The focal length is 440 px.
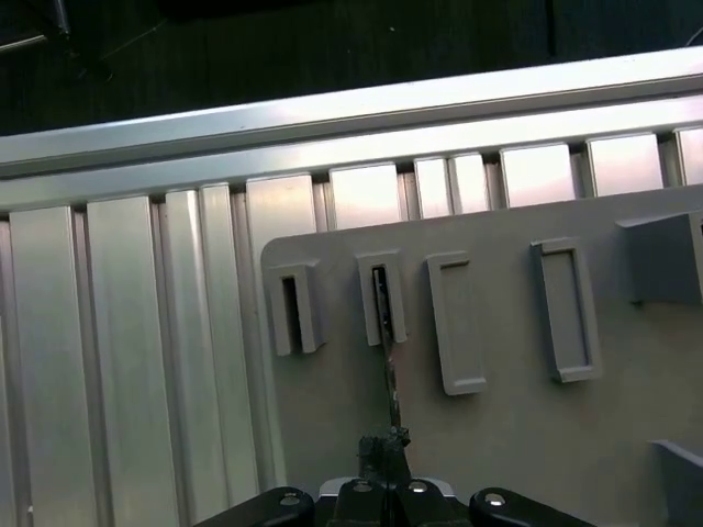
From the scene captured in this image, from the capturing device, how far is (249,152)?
0.205 meters

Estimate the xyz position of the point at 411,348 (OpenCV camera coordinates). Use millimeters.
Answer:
(27, 35, 192)

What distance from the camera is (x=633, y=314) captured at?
18.7 cm

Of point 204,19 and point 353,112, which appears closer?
point 353,112

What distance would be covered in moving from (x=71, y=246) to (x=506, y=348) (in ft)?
0.681

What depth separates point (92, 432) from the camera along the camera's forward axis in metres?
0.204

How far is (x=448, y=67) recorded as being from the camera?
1.006 m

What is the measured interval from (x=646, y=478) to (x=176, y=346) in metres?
0.217

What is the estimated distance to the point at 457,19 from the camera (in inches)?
39.80

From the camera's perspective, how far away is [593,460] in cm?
18.7

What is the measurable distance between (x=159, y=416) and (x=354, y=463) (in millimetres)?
93

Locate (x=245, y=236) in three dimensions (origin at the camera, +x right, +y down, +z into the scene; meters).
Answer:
(-0.049, -0.015, 0.205)

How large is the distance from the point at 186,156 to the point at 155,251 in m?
0.048

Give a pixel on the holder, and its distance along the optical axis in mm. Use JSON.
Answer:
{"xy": [494, 440], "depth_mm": 189}

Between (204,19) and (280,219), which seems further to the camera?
(204,19)

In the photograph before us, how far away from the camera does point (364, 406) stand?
193mm

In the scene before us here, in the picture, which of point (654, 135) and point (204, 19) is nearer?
point (654, 135)

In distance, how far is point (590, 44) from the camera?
100.2cm
